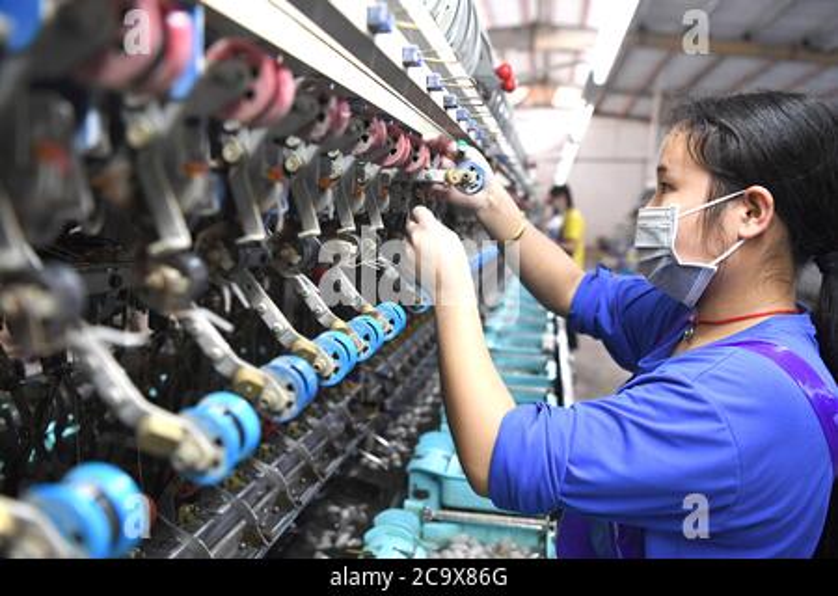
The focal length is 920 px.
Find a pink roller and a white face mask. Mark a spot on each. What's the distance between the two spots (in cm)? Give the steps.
Pink roller: pixel (257, 84), depth ~ 60.3 cm
White face mask: pixel (667, 256), depth ~ 89.9 cm
Gap in the image plane ~ 36.3 cm
Depth gap = 89.9 - 60.3 = 29.6 cm
Straight-line distance = sqrt(gap in the image plane**2 + depth gap**2) = sqrt(36.3**2 + 29.6**2) = 46.8 cm
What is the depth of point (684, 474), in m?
0.756
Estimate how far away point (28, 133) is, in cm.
51.5
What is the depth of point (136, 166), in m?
0.577
